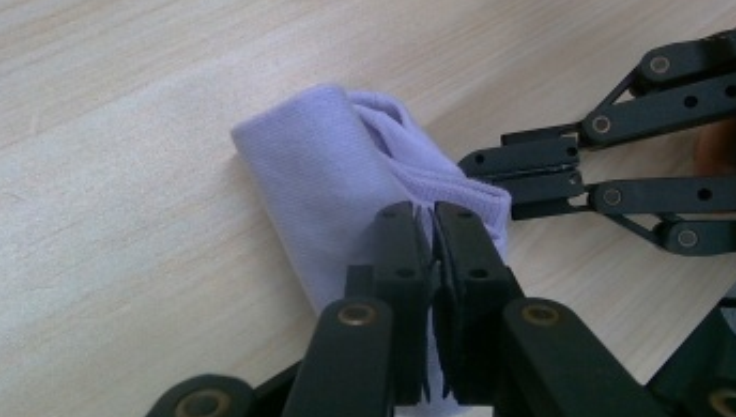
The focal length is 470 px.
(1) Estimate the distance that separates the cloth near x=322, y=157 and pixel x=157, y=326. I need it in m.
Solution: 0.075
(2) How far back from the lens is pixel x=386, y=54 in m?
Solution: 0.163
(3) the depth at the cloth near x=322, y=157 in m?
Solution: 0.097
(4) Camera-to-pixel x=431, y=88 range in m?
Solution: 0.169
